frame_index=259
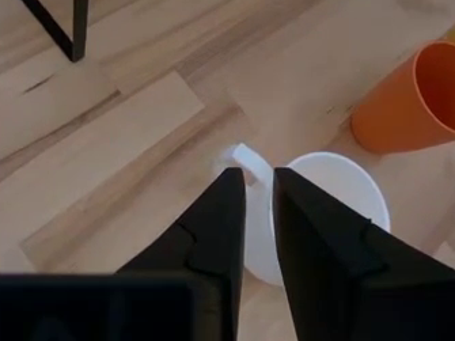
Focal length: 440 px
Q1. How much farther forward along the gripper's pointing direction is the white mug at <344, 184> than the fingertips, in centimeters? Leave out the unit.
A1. 16.4

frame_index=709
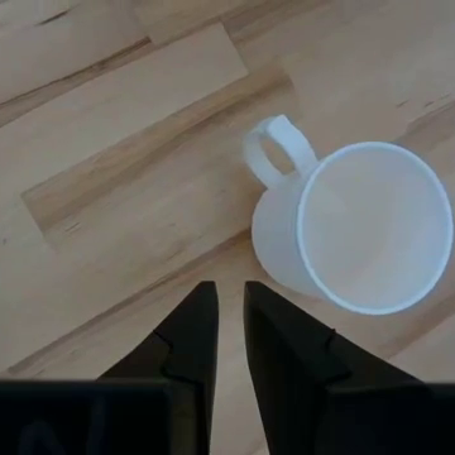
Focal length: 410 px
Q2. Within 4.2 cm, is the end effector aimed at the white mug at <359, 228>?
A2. No

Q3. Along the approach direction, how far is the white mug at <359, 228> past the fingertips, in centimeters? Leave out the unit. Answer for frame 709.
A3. 15.3

